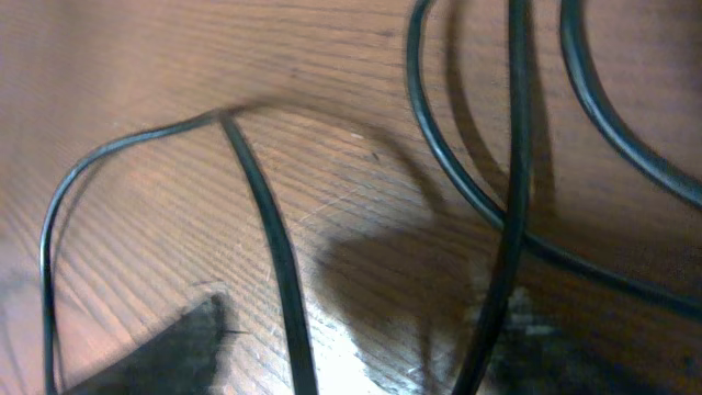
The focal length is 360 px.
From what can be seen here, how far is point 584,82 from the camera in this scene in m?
0.093

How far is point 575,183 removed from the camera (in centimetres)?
9.2

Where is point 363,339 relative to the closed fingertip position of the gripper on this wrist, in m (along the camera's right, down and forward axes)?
(0.005, 0.011, 0.020)

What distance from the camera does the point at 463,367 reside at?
99mm

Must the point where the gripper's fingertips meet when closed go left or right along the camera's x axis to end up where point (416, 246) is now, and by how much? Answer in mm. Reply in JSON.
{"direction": "right", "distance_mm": 21}

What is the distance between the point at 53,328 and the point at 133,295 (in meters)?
0.075

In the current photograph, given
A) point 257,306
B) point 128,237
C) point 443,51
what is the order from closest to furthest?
point 443,51
point 257,306
point 128,237

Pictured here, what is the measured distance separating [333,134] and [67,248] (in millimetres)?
179

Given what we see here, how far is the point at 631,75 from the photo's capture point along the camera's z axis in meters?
0.089

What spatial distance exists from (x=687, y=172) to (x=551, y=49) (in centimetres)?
4.5

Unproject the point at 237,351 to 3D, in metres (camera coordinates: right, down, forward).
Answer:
(-0.043, 0.060, 0.137)

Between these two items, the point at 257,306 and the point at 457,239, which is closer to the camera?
the point at 457,239

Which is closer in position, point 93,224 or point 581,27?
point 581,27

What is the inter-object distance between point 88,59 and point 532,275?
25.5 centimetres

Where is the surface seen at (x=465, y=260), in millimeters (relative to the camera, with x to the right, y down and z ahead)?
(34, 19, 103)

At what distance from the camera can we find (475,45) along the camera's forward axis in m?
0.107

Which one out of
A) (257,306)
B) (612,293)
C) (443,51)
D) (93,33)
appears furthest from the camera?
(93,33)

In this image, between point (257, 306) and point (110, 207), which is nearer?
point (257, 306)

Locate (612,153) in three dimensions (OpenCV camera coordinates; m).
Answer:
(0.067, -0.011, 0.089)

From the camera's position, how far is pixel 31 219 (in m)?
0.223

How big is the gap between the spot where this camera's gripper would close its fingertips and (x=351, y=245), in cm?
3.1

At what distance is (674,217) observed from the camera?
82 mm

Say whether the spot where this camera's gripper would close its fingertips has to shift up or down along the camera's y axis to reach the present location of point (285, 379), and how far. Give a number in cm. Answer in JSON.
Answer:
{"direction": "down", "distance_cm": 3.1}

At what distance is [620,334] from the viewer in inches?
3.33

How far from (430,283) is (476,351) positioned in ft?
0.071

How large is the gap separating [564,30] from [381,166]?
0.208 ft

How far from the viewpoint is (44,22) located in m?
0.240
